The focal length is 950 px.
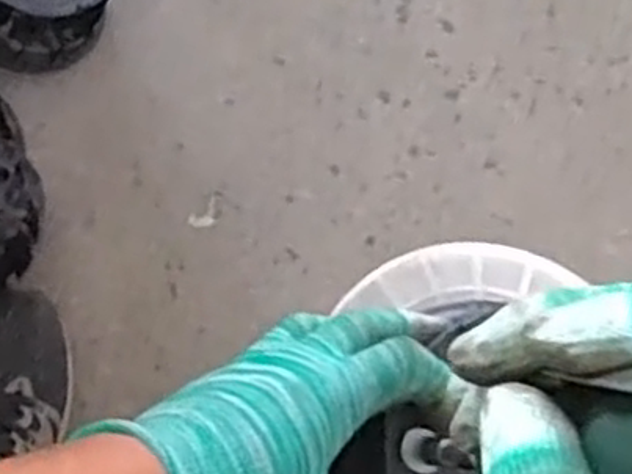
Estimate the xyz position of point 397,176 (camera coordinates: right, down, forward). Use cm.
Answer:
(6.2, -4.9, 79.4)

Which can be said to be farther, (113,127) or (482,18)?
(482,18)

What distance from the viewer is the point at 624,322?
0.26 meters

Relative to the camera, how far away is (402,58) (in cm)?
81.9

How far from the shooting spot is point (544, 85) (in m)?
0.84

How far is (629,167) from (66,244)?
0.46m

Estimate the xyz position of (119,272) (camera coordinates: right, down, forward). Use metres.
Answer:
(-0.153, 0.029, 0.738)

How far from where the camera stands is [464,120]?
2.689ft

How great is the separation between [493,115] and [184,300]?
29.7 cm

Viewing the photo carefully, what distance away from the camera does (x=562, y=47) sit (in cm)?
85.0

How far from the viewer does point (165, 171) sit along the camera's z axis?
29.98 inches

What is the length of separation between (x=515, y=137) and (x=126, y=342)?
0.36 meters

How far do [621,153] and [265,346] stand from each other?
1.576 feet

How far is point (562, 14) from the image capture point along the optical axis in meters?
0.85

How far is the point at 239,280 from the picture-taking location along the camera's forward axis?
75.4 cm

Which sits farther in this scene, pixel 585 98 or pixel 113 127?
pixel 585 98

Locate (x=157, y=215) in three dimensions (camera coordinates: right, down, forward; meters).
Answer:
(-0.126, -0.016, 0.752)

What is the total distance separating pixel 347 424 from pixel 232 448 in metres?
0.05

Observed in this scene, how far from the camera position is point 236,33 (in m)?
0.79

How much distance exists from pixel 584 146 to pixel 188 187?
0.32 metres
